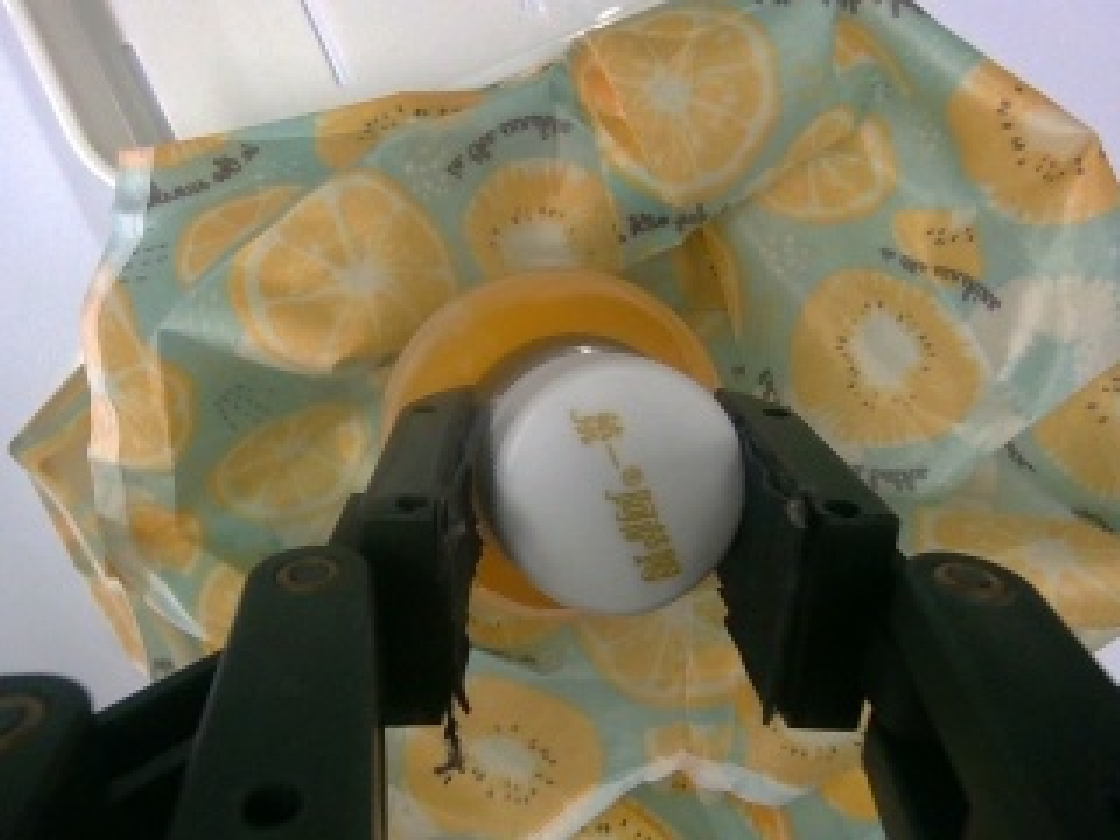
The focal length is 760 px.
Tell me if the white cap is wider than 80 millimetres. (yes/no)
No.

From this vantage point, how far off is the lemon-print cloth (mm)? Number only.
194

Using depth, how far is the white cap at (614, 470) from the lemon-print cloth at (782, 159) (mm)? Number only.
139

